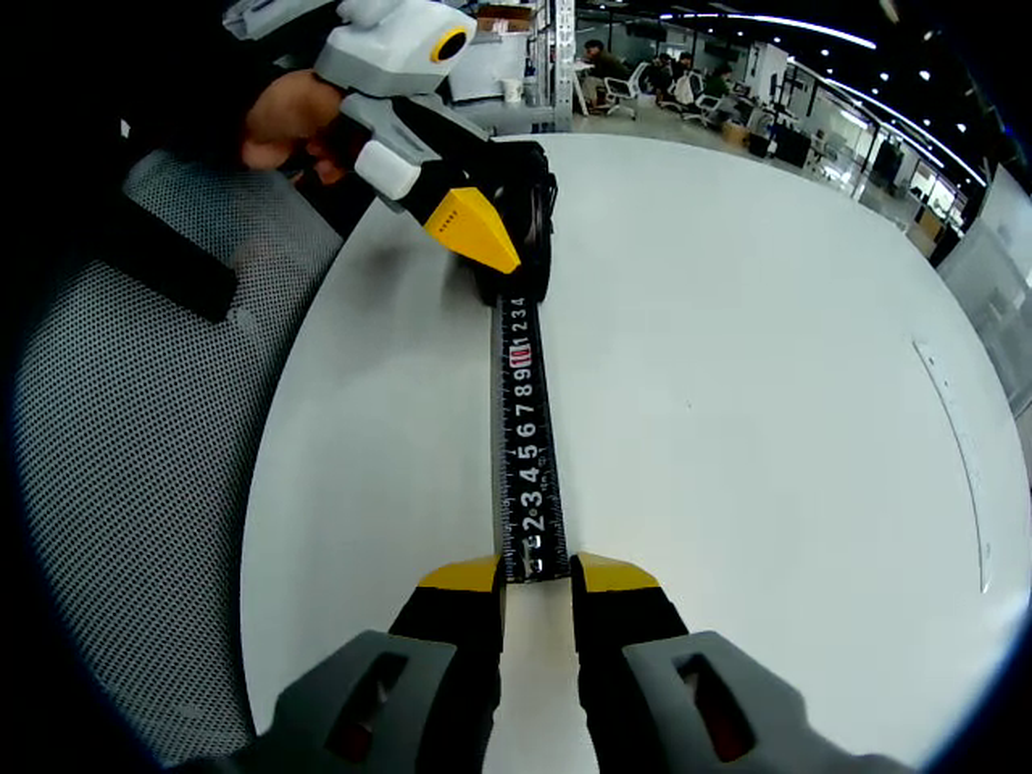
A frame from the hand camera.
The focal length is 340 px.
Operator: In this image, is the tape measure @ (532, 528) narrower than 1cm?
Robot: No
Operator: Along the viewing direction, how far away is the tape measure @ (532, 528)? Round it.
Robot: 0.12m
